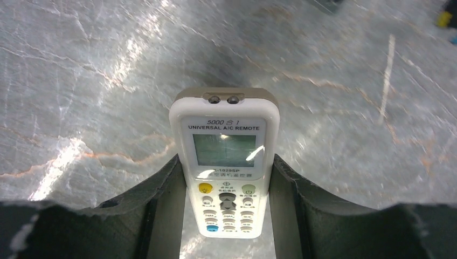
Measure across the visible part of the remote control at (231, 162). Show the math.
True span ≈ 4.8 cm
Edges: (181, 162), (272, 163)
Span in the image = √((272 − 181)² + (163 − 162)²) = 91 px
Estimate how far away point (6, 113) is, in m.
0.160
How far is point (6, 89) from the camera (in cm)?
15.3
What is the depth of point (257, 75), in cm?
16.6
